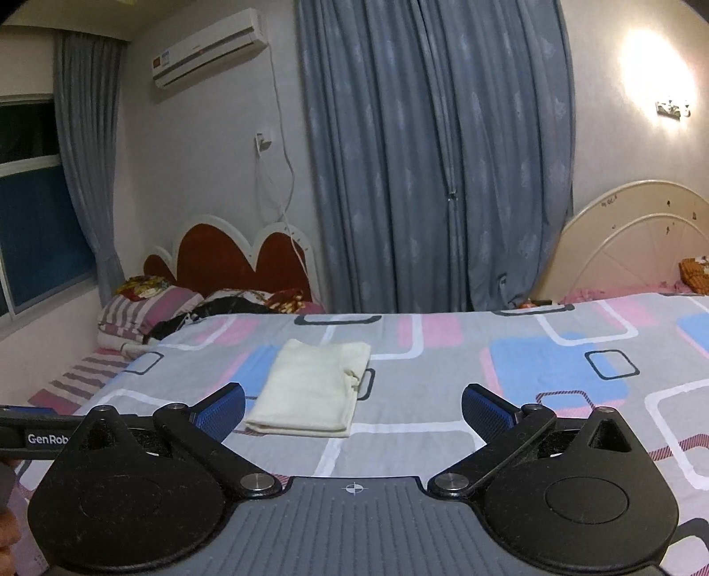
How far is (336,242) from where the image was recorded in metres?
1.734

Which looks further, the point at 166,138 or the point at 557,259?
the point at 166,138

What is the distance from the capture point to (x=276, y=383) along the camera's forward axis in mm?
591

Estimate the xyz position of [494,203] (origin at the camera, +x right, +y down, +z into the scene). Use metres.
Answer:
(0.689, -0.511, 1.469)

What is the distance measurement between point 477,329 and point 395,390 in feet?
1.014

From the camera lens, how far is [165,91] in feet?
5.558

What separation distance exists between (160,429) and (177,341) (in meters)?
0.896

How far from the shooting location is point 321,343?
809mm

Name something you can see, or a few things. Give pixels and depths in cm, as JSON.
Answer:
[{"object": "cream headboard", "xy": [629, 239], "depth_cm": 136.3}]

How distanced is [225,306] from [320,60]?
4.534 feet

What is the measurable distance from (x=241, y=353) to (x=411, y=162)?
1.254m

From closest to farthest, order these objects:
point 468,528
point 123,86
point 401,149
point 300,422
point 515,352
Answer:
point 468,528 < point 300,422 < point 515,352 < point 401,149 < point 123,86

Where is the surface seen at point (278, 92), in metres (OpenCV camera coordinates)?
(-0.436, -1.239, 1.581)

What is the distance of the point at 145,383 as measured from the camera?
655mm

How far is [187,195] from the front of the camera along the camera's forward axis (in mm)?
1910

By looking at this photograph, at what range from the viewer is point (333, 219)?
1.696 m

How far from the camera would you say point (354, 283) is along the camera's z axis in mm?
1772

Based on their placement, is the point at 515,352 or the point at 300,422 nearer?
the point at 300,422
